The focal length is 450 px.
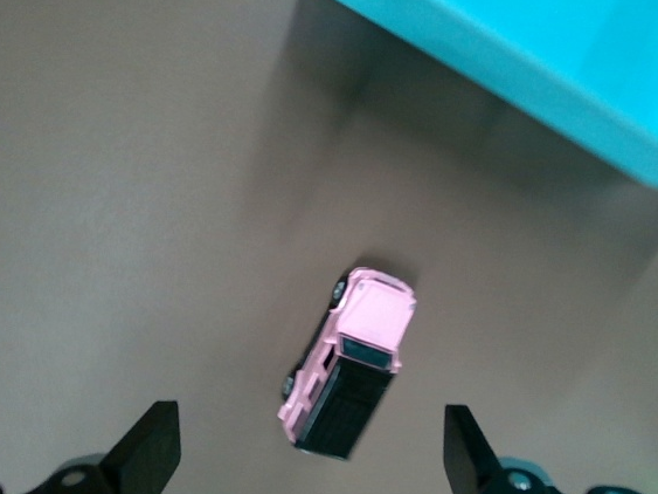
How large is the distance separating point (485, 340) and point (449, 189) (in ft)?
0.429

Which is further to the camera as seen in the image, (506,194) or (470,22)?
(506,194)

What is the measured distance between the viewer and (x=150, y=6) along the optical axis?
254mm

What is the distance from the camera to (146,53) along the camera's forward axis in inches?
10.24

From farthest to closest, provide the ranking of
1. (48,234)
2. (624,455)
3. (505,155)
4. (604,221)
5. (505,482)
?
1. (624,455)
2. (604,221)
3. (505,155)
4. (48,234)
5. (505,482)

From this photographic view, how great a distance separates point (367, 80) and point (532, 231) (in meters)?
0.170

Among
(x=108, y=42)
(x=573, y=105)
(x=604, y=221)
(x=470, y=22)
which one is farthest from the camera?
(x=604, y=221)

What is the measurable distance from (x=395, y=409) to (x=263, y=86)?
0.263 meters

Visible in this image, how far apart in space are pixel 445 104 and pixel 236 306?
197 millimetres

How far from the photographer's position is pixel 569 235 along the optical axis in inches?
13.67

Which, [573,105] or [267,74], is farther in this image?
[267,74]

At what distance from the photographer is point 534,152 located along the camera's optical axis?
0.322 meters

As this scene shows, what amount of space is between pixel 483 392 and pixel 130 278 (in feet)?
0.951

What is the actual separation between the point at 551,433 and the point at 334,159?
0.323 m

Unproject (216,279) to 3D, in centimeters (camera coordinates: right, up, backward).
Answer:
(-7.5, -2.2, -30.6)

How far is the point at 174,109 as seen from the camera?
0.271 m

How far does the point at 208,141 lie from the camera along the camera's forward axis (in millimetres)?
280

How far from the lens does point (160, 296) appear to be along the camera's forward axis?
0.992ft

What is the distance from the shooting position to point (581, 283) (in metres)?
0.363

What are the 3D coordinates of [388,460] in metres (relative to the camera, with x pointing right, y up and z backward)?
(0.051, -0.181, -0.378)

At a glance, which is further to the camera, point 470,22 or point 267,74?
point 267,74

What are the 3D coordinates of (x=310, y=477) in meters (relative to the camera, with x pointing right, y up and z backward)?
(-0.015, -0.188, -0.368)

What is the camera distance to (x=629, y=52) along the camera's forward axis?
1.027 feet
